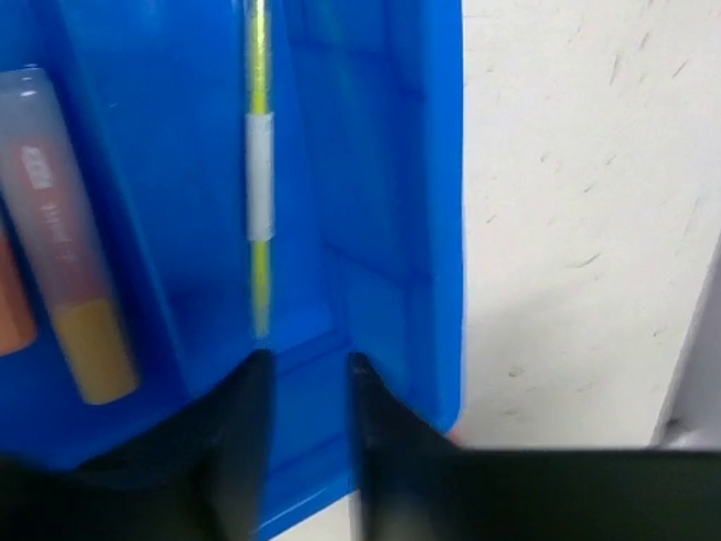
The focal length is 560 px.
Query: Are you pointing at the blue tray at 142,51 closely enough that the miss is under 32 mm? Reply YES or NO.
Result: NO.
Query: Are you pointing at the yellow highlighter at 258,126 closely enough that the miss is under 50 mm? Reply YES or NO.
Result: YES.
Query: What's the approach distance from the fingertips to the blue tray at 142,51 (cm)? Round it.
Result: 10
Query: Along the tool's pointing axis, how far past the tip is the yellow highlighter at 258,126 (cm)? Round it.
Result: 10
